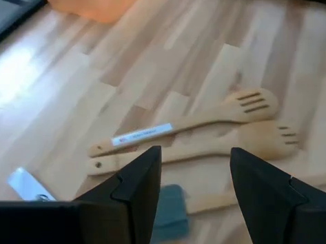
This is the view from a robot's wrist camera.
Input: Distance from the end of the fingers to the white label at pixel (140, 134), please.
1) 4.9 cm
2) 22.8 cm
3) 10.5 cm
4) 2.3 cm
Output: 2)
